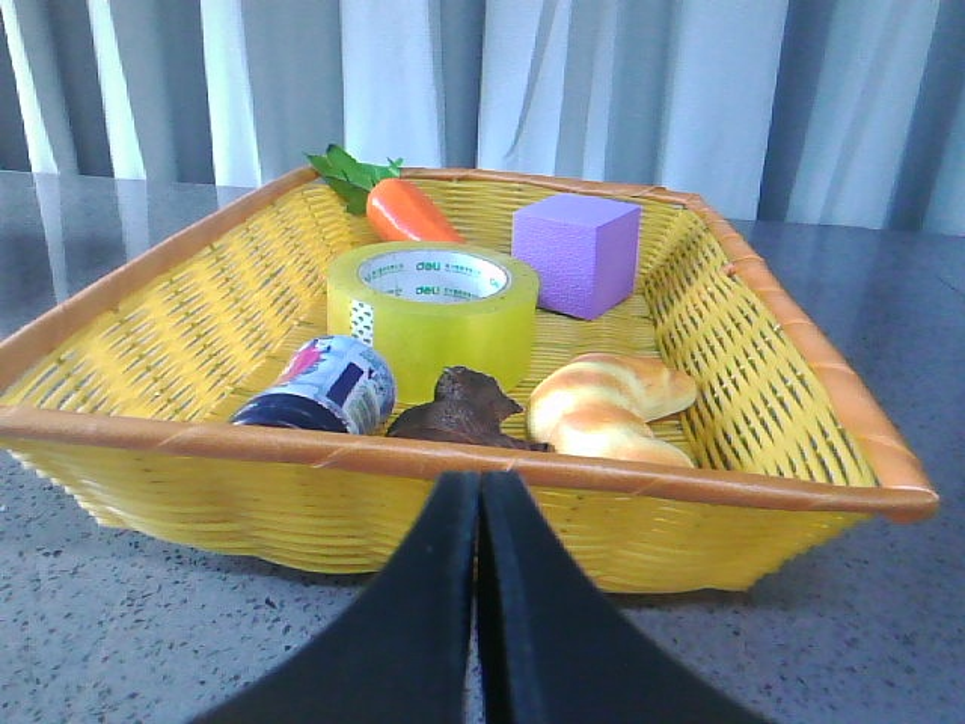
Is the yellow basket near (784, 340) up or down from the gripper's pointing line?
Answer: Go down.
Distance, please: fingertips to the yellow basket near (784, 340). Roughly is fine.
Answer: My estimate: 23 centimeters.
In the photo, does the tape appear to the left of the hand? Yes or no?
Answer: yes
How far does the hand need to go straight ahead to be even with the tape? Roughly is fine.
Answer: About 22 centimeters, forward only.
